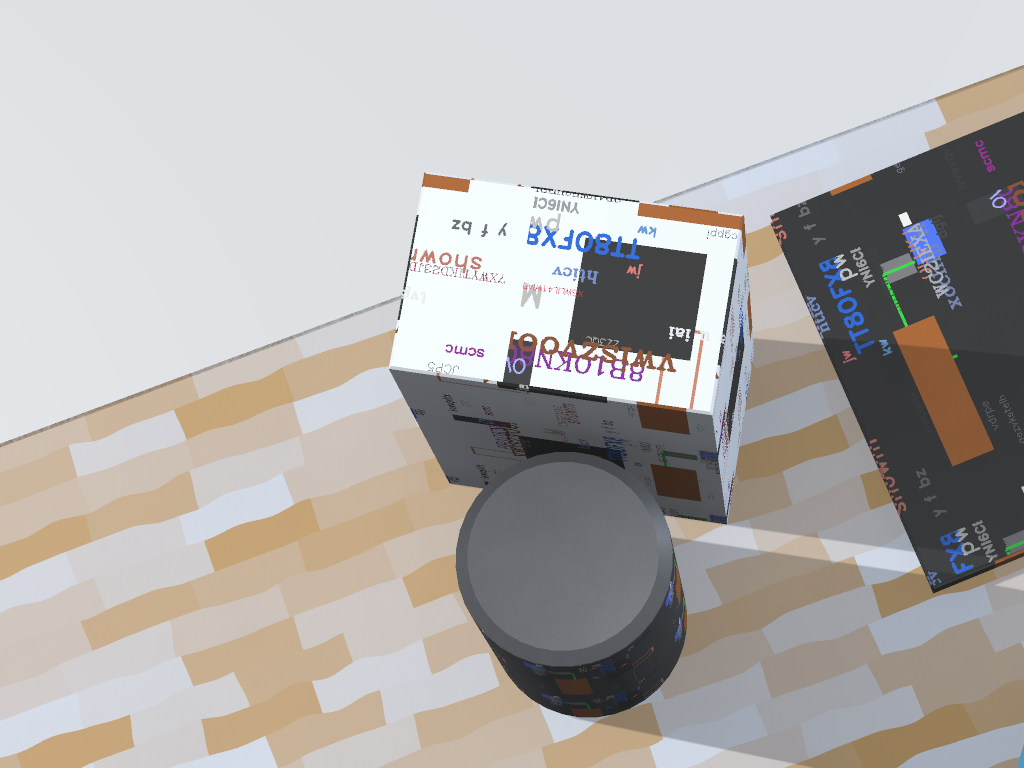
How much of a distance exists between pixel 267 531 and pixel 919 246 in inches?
9.59

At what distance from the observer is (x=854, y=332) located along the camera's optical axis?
1.097m

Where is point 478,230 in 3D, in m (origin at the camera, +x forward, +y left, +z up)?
(0.955, 0.010, 0.045)

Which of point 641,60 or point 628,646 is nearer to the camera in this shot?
point 628,646

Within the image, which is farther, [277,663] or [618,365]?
[277,663]

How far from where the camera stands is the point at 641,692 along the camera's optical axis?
1.061m

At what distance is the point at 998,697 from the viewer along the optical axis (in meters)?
1.073

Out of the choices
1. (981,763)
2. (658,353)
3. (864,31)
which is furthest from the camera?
(864,31)

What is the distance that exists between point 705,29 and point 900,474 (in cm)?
75.4

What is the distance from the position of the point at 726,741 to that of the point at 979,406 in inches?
5.56

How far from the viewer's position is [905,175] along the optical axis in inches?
43.65

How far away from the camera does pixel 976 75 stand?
1782 millimetres

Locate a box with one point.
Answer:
(577,336)

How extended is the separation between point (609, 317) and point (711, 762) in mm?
200

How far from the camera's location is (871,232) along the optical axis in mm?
1105

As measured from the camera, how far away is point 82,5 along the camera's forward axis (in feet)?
6.036

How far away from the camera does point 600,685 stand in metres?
1.014

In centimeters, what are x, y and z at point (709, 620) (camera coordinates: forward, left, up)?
(108.8, -6.7, -8.0)
